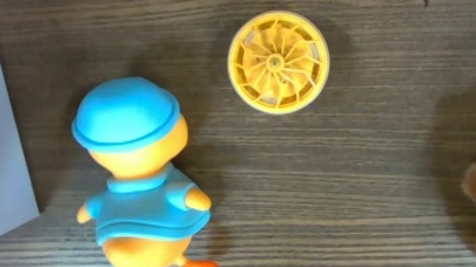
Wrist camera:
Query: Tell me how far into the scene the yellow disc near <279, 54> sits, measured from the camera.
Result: approximately 22.4 cm
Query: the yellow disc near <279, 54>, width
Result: approximately 5.0 cm
